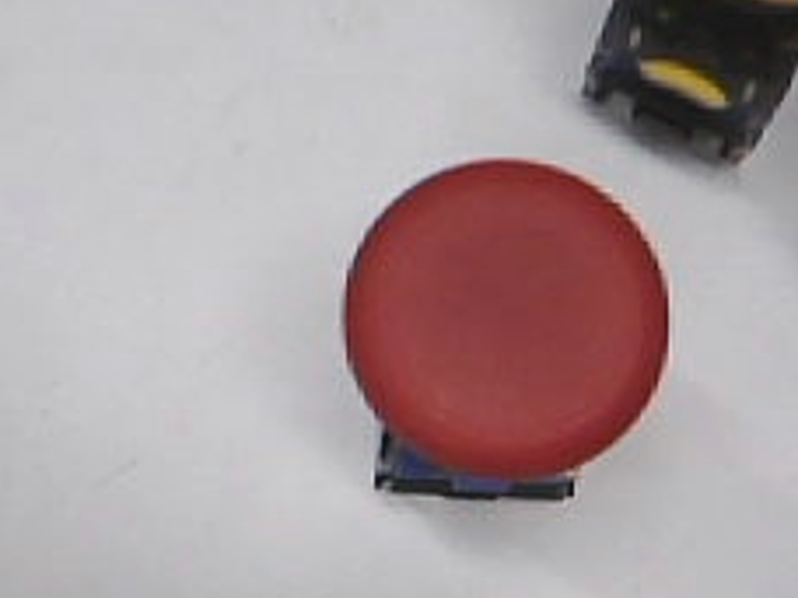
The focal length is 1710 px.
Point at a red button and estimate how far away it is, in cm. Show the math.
Pixel: (502, 302)
Edge pixels: (344, 319), (666, 319)
Apparent size = 666 - 344 = 322 px
True size ≈ 3.7 cm
Depth = focal length * true size / apparent size = 1710 * 3.7 / 322 = 19.6 cm
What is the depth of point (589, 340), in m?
0.198
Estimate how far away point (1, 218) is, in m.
0.267
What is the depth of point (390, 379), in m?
0.195
